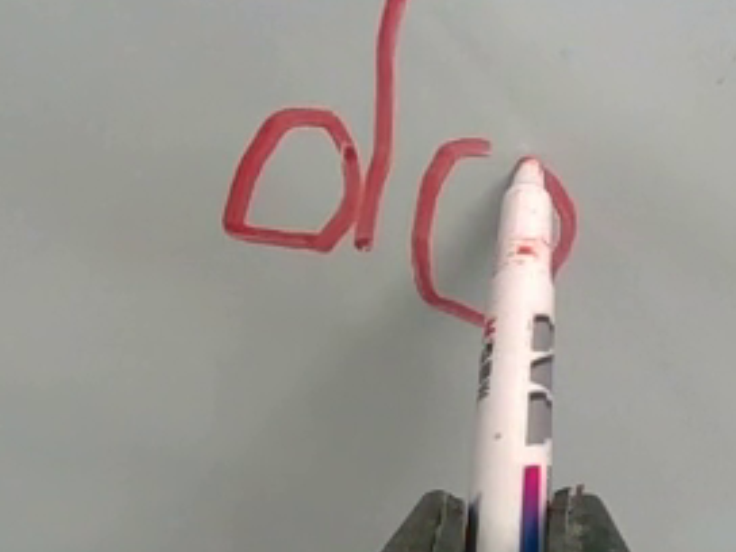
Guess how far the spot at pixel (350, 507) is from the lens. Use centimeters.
That's 23.3 centimeters.
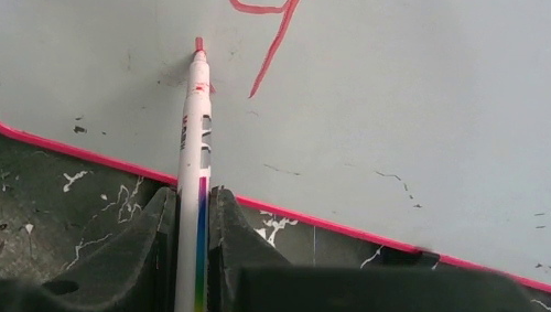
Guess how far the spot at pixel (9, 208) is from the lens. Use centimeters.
That's 24.3 centimeters.
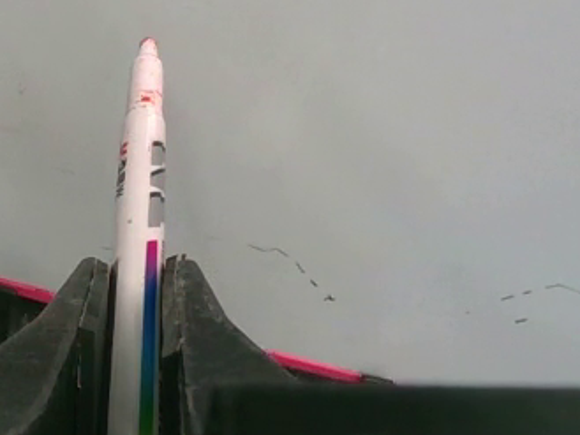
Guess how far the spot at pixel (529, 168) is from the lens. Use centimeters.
That's 27.6 centimeters.
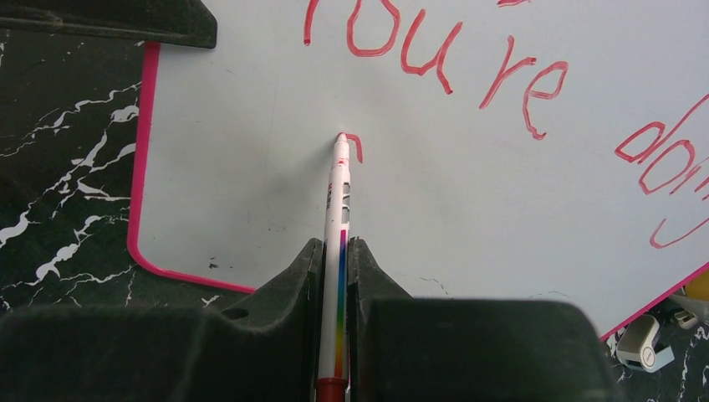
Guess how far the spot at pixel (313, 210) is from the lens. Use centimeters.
That's 22.6 centimeters.
